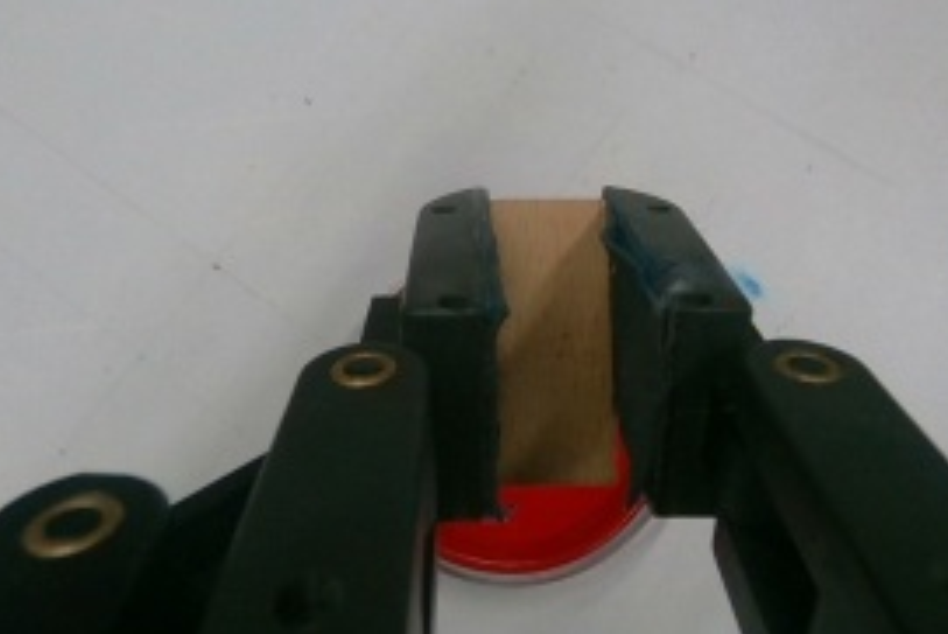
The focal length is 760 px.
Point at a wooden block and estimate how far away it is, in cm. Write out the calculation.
Pixel: (557, 418)
Edge pixels: (548, 202), (559, 482)
Apparent span = √((559 - 548)² + (482 - 202)²) = 280 px
Real span ≈ 3.8 cm
Depth = focal length · real span / apparent span = 760 · 3.8 / 280 = 10.3 cm
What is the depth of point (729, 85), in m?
0.211
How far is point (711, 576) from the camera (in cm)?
17.8
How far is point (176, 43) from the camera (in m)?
0.223
